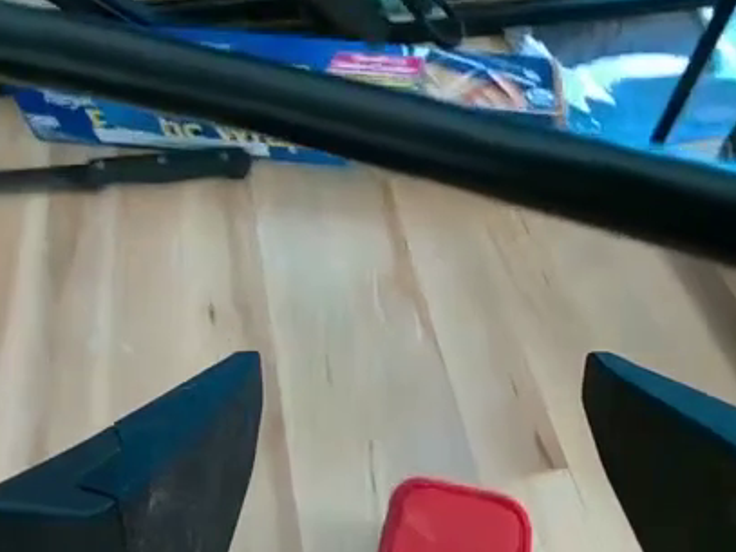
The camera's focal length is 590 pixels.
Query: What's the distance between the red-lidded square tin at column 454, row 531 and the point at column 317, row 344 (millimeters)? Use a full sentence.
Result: The real-world distance between the red-lidded square tin at column 454, row 531 and the point at column 317, row 344 is approximately 148 millimeters.
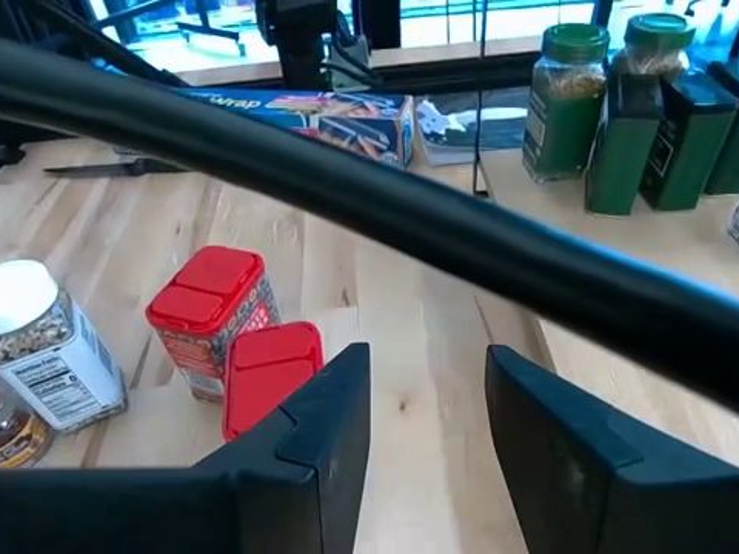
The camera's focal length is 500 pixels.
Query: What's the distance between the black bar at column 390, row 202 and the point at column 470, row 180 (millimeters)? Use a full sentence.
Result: The real-world distance between the black bar at column 390, row 202 and the point at column 470, row 180 is approximately 455 millimeters.
